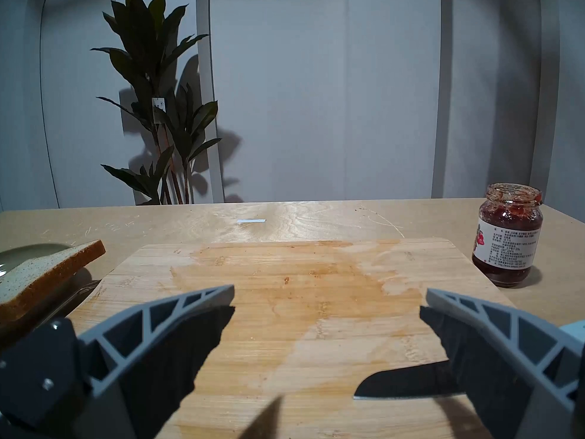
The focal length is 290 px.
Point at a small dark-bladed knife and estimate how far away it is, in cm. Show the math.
Pixel: (401, 384)
Edges: (405, 367), (409, 399)
Apparent size = √((409 - 405)² + (399 - 367)²) = 32 px
True size ≈ 1.7 cm
Distance from the camera = focal length · true size / apparent size = 290 · 1.7 / 32 = 15.4 cm
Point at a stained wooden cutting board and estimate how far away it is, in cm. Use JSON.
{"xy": [283, 285], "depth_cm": 24.0}
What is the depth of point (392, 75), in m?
1.500
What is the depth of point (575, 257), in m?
0.305
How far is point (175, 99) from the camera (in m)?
1.398
